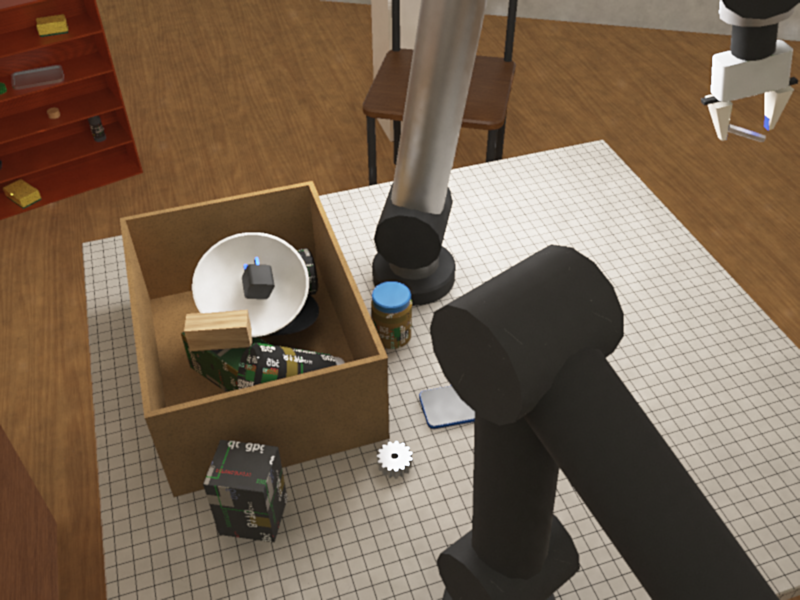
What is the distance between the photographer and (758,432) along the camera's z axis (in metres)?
1.13

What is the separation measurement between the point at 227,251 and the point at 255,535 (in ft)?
1.38

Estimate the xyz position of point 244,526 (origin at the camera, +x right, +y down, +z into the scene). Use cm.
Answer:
(-19.3, 28.1, 99.4)

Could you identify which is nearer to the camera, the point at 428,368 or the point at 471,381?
the point at 471,381

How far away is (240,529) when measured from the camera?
1001mm

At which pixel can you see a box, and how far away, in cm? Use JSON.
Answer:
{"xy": [246, 490], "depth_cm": 93.5}

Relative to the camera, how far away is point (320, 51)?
3704 millimetres

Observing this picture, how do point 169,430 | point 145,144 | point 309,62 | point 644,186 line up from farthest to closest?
point 309,62
point 145,144
point 644,186
point 169,430

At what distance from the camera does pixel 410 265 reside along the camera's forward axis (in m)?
1.27

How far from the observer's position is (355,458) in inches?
43.43

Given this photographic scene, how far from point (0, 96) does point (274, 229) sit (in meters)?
1.76

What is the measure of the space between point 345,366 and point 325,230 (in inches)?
11.41

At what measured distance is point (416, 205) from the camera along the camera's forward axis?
120.7 centimetres

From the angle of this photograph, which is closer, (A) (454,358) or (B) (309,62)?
(A) (454,358)

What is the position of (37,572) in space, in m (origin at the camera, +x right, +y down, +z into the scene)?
(-0.768, 0.578, 1.700)

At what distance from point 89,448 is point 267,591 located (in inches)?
51.97

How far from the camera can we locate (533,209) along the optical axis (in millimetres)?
1503

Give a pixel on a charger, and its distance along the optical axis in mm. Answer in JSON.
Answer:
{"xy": [257, 281], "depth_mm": 1150}

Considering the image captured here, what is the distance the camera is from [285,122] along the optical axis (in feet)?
10.71
